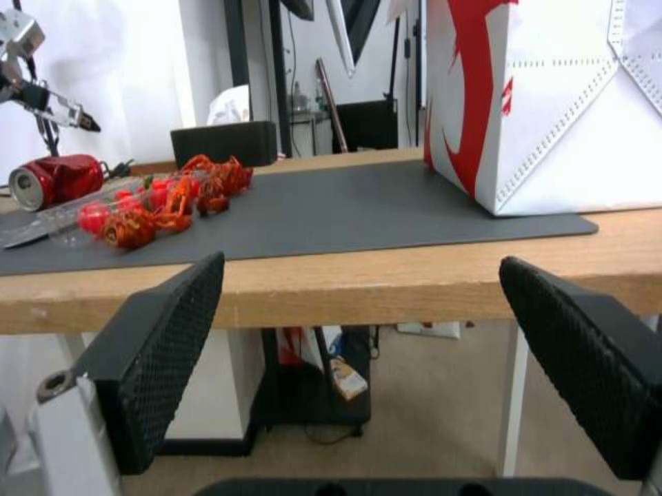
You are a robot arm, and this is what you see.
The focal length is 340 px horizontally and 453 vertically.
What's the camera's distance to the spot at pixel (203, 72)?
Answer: 916 mm
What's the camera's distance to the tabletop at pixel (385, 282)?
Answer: 219 mm
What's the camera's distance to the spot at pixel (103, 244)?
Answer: 343 mm
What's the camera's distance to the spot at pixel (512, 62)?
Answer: 267 mm
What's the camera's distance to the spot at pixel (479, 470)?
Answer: 1027 mm
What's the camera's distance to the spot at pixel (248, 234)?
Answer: 331 mm
